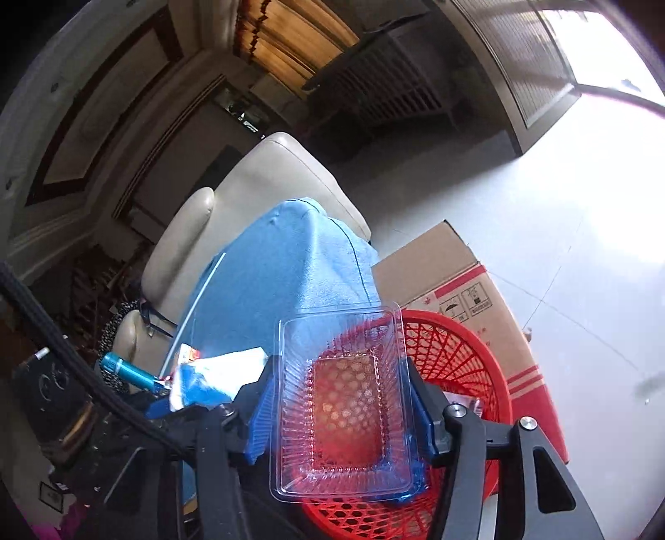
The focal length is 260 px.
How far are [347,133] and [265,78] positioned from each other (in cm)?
265.5

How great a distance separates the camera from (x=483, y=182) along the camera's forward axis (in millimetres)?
1005

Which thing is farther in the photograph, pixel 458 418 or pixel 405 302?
pixel 405 302

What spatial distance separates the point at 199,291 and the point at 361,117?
222.3 centimetres

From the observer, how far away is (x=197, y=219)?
824 millimetres

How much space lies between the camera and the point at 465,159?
46.28 inches

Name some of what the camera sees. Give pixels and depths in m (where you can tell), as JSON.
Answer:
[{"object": "clear plastic tray", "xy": [341, 399]}, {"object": "cardboard box", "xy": [449, 266], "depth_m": 0.402}, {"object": "blue-and-white packet", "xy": [216, 374]}]

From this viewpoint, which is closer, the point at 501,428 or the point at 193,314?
the point at 501,428

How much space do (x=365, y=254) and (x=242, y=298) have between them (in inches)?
9.75

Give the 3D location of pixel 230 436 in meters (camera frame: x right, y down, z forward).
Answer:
(-0.034, 0.046, 0.067)

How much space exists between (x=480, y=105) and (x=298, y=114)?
11.717 ft

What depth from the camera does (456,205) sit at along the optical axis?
3.505 ft

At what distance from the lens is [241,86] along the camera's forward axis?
3.322 metres

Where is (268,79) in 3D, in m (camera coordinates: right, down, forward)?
(-1.198, -3.747, 3.186)

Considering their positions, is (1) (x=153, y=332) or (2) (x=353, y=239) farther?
(1) (x=153, y=332)

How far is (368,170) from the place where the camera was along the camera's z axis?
1941 millimetres

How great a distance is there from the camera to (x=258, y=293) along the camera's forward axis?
42.3 centimetres

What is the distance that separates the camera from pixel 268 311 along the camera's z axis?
1.173 ft
